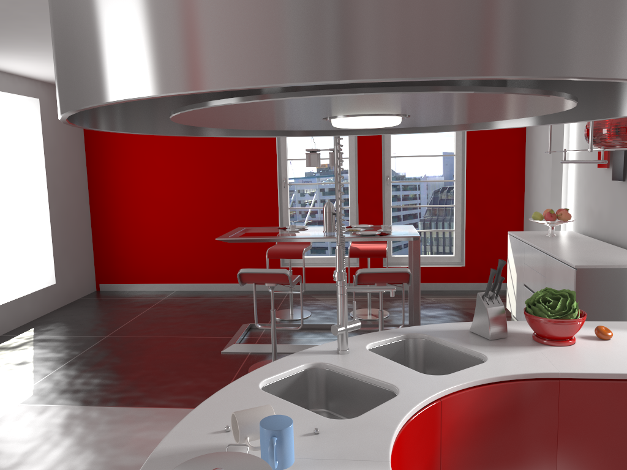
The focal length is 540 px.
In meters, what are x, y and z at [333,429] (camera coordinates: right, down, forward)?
(0.05, 0.53, 1.49)

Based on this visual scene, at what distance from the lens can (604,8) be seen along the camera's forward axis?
1.06 ft

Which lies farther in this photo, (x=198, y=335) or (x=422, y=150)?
(x=422, y=150)

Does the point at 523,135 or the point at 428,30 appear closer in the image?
the point at 428,30

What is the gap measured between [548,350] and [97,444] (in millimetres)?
2568

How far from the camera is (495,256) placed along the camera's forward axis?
261 inches

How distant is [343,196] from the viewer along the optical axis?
686 centimetres

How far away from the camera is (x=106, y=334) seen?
531 centimetres

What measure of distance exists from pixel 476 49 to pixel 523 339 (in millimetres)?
2095

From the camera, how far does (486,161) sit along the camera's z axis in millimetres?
6500

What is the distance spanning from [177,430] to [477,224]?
18.6 ft

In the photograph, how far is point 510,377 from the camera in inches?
72.4

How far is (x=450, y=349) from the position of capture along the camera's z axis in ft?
7.12

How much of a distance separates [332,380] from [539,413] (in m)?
0.72

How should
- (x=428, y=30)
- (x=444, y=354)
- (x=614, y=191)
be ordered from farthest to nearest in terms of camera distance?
1. (x=614, y=191)
2. (x=444, y=354)
3. (x=428, y=30)

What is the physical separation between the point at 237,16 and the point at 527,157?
661 centimetres

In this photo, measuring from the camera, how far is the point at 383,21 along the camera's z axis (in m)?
0.30

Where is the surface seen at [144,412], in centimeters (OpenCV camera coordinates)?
(-112, 118, 360)

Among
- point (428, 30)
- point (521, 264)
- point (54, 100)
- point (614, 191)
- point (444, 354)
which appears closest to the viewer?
point (428, 30)

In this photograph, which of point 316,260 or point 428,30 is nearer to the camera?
point 428,30

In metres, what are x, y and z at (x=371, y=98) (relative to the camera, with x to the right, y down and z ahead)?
(0.05, -0.11, 0.44)

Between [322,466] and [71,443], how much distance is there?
97.7 inches

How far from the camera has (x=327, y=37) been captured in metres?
0.31
